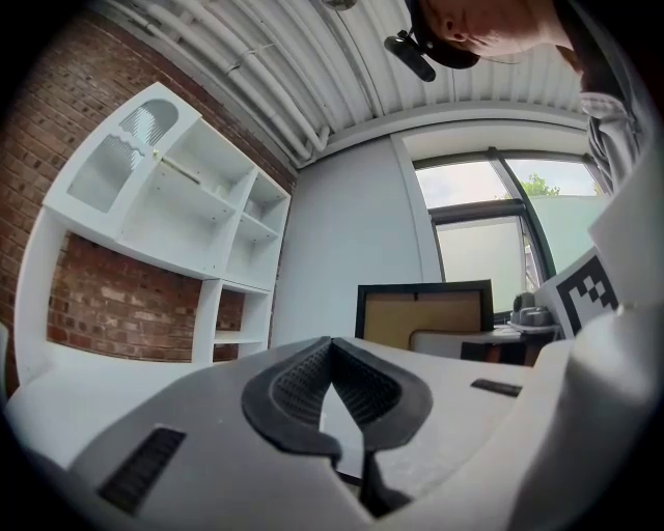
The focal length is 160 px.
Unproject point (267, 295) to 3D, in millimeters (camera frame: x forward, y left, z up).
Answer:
(792, 349, -178)

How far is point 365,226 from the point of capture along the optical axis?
1.07m

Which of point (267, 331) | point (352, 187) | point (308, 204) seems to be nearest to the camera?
point (267, 331)

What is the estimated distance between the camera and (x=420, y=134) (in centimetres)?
109.7

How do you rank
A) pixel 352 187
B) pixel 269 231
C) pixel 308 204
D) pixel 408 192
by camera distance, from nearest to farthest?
pixel 269 231 < pixel 408 192 < pixel 352 187 < pixel 308 204

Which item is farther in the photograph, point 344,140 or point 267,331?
point 344,140

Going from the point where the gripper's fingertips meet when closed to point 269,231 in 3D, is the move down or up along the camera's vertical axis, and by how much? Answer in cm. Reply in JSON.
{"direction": "up", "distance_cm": 22.9}

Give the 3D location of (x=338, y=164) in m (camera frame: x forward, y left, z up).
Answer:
(1.460, -0.067, 1.009)

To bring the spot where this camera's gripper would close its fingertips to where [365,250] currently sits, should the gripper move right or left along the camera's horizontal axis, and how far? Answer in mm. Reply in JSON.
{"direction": "right", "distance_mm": 213}

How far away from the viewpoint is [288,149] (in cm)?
130.1

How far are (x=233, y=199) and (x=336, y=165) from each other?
1.14 meters

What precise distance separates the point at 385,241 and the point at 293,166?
1390mm

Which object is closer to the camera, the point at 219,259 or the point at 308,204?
the point at 219,259

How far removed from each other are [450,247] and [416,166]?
948 millimetres

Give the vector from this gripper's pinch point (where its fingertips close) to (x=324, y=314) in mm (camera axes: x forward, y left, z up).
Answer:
(899, 61, -300)

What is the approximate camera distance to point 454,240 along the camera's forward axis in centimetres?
105.5

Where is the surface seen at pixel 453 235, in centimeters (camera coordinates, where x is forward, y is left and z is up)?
(106.8, -98.2, 21.0)

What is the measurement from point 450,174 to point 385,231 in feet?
3.47

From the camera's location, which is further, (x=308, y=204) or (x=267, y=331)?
(x=308, y=204)

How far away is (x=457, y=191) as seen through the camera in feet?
3.68

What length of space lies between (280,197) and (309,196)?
0.52 meters

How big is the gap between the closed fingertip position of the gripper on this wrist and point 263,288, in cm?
75.1

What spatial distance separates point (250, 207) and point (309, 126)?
0.87 meters

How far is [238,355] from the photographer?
824 millimetres

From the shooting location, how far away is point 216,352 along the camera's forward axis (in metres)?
0.71

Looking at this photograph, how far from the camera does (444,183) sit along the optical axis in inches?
47.27

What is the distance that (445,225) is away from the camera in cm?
110.6
